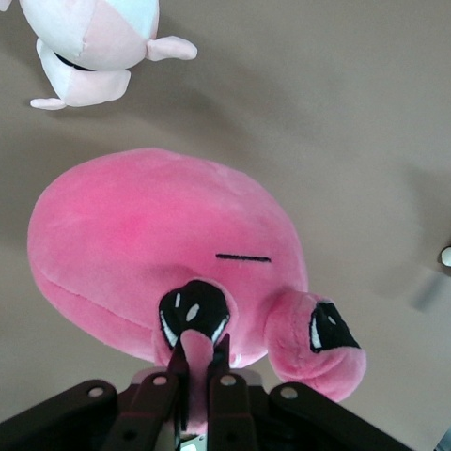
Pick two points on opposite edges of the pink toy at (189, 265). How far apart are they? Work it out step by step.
True size ≈ 19.5 cm
Endpoints: (41, 195), (358, 345)
Size in the image = sqrt((358 - 41)^2 + (345 - 195)^2) = 351 px
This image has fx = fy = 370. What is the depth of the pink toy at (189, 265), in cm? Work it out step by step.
Depth = focal length * true size / size in the image = 370 * 19.5 / 351 = 20.6 cm
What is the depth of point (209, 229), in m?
0.192
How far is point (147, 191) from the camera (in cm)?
20.4
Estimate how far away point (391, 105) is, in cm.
55.8
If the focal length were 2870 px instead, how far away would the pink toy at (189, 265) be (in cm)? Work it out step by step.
Depth = focal length * true size / size in the image = 2870 * 19.5 / 351 = 159.4 cm
